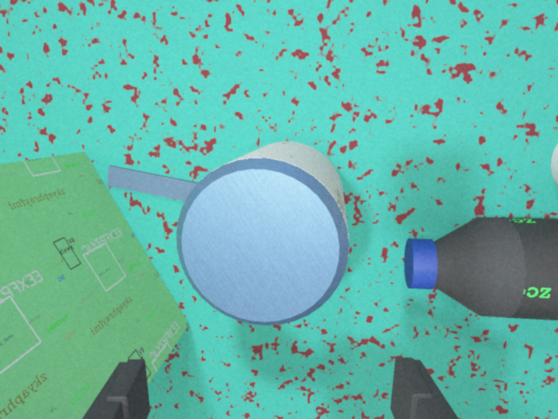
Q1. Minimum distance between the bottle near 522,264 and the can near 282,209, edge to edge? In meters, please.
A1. 0.041

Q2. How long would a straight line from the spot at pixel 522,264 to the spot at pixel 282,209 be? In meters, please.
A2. 0.136

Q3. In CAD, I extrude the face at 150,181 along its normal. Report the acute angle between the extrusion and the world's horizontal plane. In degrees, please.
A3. 90

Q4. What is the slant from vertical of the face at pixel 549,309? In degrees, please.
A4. 62

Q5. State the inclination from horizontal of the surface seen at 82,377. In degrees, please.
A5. 90

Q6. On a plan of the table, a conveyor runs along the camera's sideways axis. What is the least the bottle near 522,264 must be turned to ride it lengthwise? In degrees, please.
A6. 1

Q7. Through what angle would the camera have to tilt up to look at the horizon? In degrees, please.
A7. 75

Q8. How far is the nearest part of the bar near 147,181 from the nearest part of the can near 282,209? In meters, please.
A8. 0.008

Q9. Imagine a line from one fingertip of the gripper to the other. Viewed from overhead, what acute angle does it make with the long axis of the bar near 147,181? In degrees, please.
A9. 9

